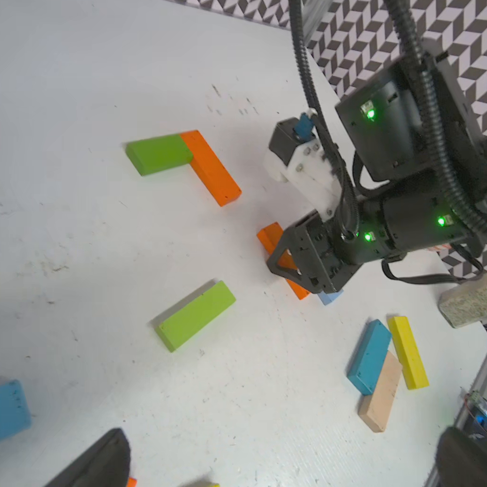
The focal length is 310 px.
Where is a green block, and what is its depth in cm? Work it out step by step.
Location: (187, 321)
Opposite edges: (163, 340), (229, 290)
Size in pixels = sqrt((229 - 163)^2 + (340 - 290)^2) = 83 px
Actual size: about 7.7 cm
Depth = focal length * actual size / size in pixels = 310 * 7.7 / 83 = 28.8 cm
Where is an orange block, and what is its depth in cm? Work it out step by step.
Location: (209, 168)
Opposite edges: (183, 132), (232, 201)
Size in pixels = sqrt((232 - 183)^2 + (201 - 132)^2) = 85 px
Actual size: about 9.5 cm
Depth = focal length * actual size / size in pixels = 310 * 9.5 / 85 = 34.6 cm
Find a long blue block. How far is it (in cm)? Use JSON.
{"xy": [363, 376], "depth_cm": 35.6}
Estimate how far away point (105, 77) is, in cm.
35.9
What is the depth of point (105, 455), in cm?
7.9
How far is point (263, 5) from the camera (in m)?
0.599
